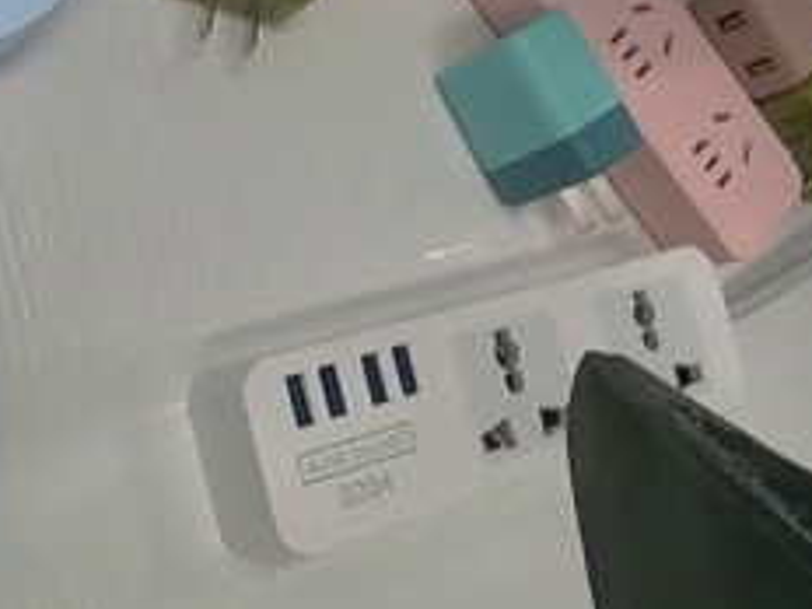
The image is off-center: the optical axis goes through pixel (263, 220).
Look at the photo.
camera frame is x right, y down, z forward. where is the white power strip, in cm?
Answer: (2.4, 5.2, 33.4)
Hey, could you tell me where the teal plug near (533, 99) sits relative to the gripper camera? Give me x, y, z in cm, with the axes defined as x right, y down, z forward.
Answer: (7.3, -3.3, 37.3)
